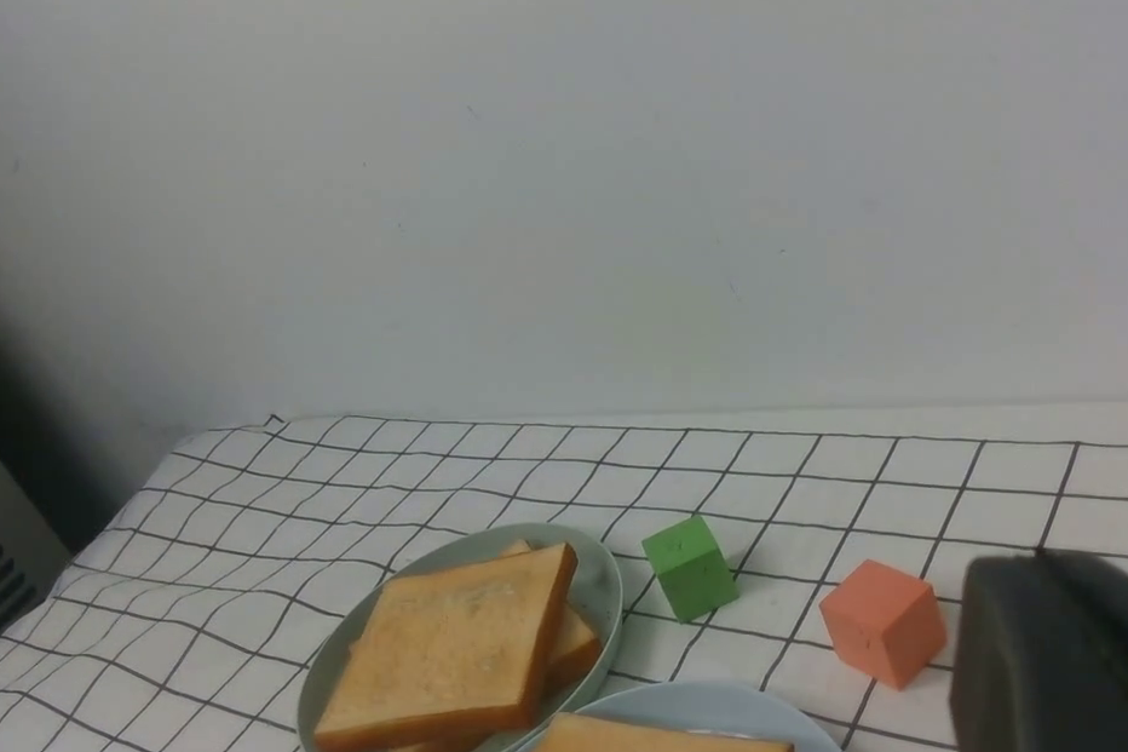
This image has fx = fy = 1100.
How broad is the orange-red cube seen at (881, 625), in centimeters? 5.0
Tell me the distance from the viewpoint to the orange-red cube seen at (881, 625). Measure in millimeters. 470
